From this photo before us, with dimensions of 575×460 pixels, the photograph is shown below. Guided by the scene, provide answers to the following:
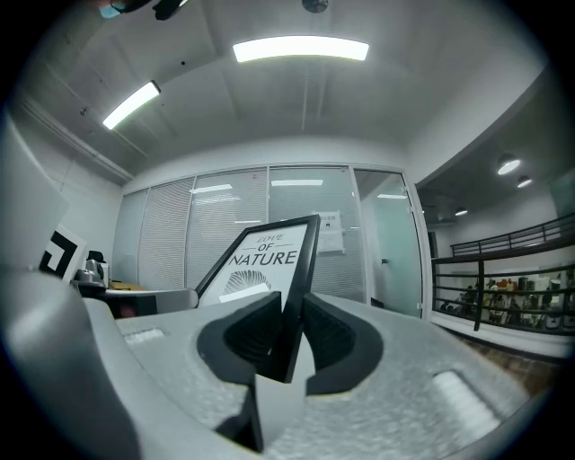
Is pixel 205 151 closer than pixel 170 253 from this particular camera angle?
No

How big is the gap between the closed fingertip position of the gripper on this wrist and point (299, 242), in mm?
67

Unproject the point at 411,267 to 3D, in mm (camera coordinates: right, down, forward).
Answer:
(1918, 648, 1690)

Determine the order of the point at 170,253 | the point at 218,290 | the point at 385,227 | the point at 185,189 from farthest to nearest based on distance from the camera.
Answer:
the point at 385,227 > the point at 185,189 > the point at 170,253 > the point at 218,290

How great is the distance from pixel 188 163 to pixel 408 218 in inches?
146.68

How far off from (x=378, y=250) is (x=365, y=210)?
3.129 feet

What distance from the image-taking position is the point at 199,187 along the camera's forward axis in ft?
5.863

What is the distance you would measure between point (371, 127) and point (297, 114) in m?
1.379

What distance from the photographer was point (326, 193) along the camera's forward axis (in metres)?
1.707

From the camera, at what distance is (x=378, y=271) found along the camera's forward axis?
8.343 ft

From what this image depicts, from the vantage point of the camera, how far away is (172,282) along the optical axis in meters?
1.496

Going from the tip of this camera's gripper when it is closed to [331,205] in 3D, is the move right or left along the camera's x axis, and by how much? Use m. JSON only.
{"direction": "right", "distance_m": 0.529}

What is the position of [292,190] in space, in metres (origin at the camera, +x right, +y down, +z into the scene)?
(0.035, -0.471, 1.727)

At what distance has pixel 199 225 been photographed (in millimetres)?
1655

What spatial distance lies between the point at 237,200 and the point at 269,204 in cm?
44.3

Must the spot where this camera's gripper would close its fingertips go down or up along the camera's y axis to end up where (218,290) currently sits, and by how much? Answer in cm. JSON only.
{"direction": "down", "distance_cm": 3.1}

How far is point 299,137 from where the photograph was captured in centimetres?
191.8

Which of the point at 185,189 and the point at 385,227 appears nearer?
the point at 185,189

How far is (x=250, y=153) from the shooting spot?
73.90 inches

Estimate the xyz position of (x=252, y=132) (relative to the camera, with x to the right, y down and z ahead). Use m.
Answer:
(-0.627, -1.563, 1.967)

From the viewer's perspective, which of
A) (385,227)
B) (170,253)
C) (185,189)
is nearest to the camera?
(170,253)

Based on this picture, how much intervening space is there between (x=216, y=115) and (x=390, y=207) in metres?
3.578

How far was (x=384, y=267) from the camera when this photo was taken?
2.376m

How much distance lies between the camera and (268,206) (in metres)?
1.681

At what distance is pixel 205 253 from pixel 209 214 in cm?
52.9

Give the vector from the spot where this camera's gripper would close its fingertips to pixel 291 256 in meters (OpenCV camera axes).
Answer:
(0.009, -0.019, 0.044)

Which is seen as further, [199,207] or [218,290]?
[199,207]
